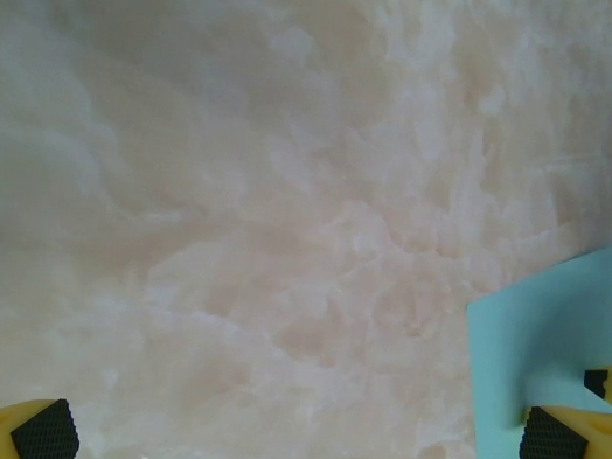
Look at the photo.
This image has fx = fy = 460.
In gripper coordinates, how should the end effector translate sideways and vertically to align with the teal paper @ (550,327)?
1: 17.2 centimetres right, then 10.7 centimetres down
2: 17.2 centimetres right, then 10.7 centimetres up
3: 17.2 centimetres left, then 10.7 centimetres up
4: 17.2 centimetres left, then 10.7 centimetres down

1

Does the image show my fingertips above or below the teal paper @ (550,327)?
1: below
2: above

1

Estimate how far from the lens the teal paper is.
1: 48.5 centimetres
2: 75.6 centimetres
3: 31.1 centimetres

3

